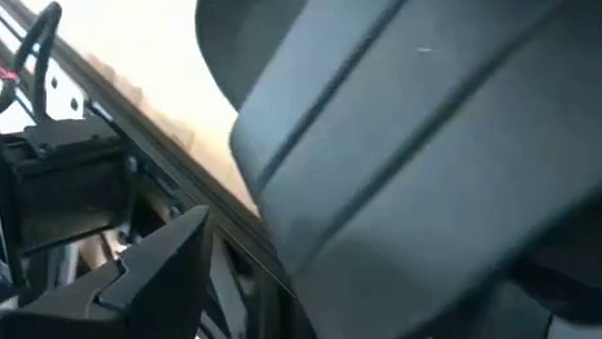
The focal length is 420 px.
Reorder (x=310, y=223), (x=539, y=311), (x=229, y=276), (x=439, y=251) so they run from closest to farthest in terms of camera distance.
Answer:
(x=539, y=311), (x=439, y=251), (x=310, y=223), (x=229, y=276)

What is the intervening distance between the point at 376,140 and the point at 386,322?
0.159 feet

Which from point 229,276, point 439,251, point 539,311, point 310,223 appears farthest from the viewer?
point 229,276

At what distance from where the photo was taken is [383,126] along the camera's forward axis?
111 millimetres

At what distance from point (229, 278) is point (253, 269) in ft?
0.038

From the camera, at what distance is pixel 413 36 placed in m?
0.105

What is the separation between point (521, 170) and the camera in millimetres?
94

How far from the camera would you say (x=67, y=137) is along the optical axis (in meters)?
0.208

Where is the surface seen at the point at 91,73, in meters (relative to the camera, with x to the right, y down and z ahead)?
(-0.146, -0.067, 0.279)

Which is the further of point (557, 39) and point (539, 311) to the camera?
point (557, 39)

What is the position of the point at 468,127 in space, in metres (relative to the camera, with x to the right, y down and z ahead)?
(0.038, -0.010, 0.099)

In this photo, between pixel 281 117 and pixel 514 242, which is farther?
pixel 281 117

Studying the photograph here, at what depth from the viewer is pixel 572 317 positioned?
5.9 centimetres

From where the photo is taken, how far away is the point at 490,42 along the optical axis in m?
0.095

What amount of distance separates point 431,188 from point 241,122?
0.069m

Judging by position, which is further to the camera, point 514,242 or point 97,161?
point 97,161

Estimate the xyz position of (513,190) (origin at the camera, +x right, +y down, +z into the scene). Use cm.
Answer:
(4.6, 0.5, 9.5)

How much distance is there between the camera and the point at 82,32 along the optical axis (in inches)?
10.97

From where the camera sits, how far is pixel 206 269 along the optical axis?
96 mm

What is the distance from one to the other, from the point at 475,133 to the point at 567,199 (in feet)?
0.073

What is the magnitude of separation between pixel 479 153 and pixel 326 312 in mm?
65

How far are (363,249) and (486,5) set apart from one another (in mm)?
68

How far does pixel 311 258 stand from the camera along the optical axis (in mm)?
131
